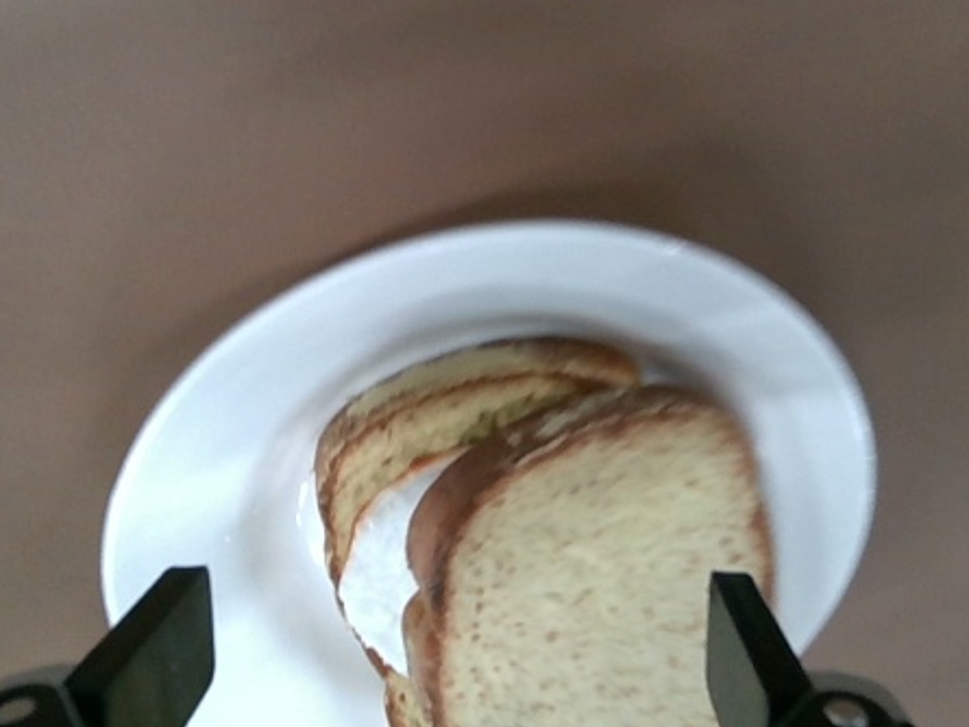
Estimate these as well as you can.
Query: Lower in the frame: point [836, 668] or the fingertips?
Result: point [836, 668]
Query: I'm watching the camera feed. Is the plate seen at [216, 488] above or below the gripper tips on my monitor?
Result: above
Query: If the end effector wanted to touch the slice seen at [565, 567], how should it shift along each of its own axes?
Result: 2.3 cm right, 2.3 cm down, 6.1 cm forward
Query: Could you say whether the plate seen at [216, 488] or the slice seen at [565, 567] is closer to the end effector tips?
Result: the slice
